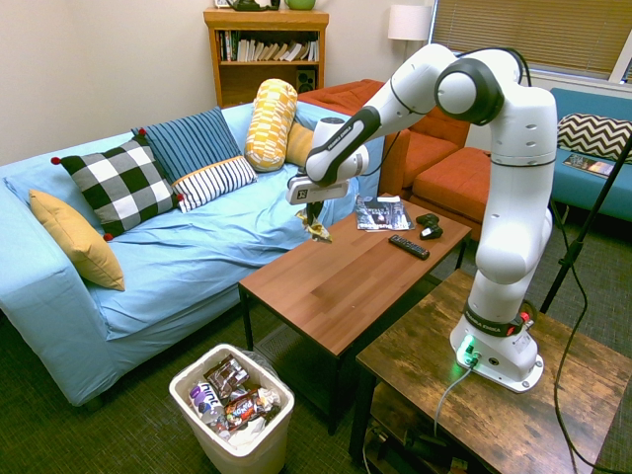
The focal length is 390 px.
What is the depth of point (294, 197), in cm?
112.0
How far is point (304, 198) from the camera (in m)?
1.141
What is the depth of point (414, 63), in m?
0.765
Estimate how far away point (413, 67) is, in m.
0.766
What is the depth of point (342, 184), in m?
1.178
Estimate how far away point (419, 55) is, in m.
0.759
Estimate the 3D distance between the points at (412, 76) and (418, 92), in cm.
3.2
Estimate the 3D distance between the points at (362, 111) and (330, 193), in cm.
36.9
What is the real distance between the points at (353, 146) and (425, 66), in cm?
21.7
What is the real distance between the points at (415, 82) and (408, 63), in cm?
4.5
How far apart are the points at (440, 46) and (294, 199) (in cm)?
54.5
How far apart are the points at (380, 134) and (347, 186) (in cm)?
34.1
